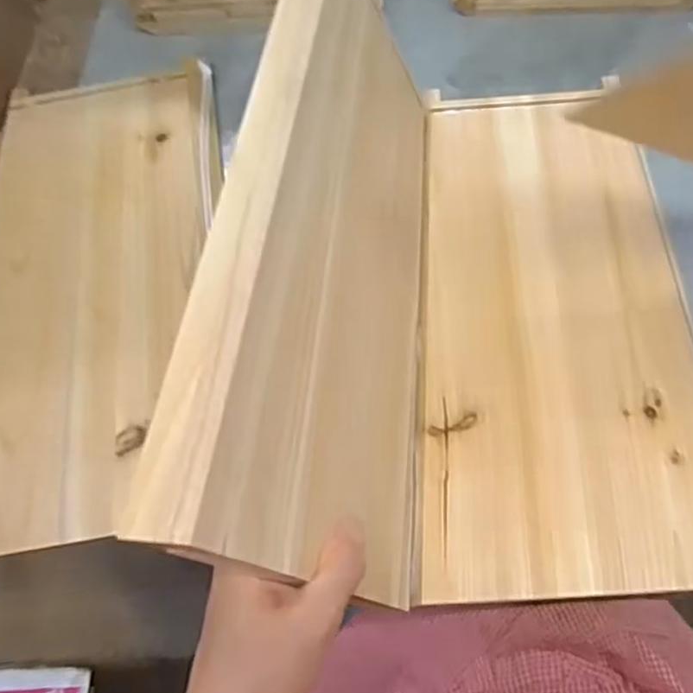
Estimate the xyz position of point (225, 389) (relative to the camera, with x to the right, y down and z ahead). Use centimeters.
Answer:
(-4.8, 1.8, 29.3)

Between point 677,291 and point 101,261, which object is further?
point 101,261

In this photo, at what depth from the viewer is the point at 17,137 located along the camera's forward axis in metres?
0.674

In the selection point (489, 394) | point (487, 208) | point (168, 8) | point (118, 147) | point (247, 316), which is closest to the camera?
point (247, 316)

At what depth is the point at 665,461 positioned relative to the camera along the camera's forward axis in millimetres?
441

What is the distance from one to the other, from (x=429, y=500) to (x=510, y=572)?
0.235ft

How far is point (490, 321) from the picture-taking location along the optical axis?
51.0 cm

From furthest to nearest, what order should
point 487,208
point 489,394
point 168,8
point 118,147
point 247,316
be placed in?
point 168,8 → point 118,147 → point 487,208 → point 489,394 → point 247,316

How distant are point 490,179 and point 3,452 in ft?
1.442

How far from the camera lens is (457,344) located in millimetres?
508

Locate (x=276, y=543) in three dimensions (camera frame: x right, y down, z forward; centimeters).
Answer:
(-2.8, 8.8, 31.1)

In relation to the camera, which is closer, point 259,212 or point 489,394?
point 259,212

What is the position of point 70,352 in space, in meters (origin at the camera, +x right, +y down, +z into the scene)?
(-0.214, 0.004, 0.571)

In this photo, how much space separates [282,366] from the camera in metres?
0.332

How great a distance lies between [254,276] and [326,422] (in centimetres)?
9.3

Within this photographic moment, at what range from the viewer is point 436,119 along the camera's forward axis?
594 mm

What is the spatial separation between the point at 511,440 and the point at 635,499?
3.70 inches

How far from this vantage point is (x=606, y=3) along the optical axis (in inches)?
24.96

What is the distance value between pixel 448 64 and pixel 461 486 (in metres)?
0.426

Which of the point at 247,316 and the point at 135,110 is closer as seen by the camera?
the point at 247,316

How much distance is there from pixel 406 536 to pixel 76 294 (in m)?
0.340

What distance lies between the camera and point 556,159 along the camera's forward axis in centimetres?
55.8

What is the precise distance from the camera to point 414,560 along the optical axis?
1.474 feet
